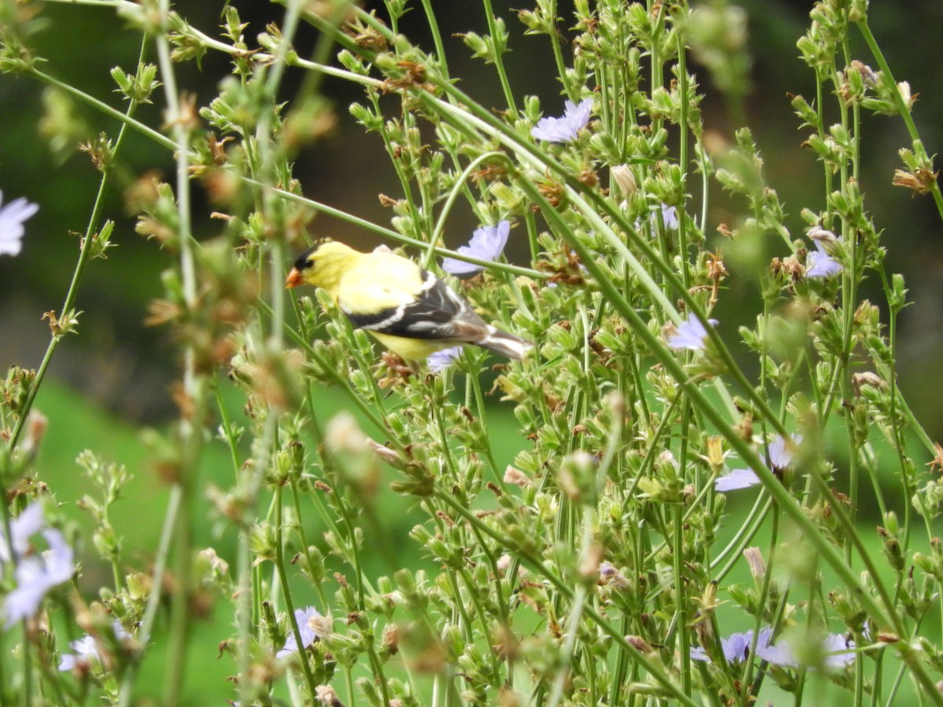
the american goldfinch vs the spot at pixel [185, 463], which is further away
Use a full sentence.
From the camera's viewpoint, the farther of the american goldfinch and the spot at pixel [185, 463] is the american goldfinch.
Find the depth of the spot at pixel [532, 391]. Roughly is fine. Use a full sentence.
The range from the camera to the spot at pixel [532, 391] is 69 cm.
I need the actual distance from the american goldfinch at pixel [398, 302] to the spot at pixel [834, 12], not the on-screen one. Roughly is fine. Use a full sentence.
The direct distance between the american goldfinch at pixel [398, 302] and the spot at pixel [834, 12] works out to 25 cm.
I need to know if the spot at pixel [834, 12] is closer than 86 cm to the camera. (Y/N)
Y
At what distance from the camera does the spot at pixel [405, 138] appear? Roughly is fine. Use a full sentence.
Along the camera's viewing axis, the spot at pixel [405, 138] is 76 cm out.
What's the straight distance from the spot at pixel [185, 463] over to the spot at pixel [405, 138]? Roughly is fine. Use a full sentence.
The spot at pixel [185, 463] and the spot at pixel [405, 138] are 35 cm apart.
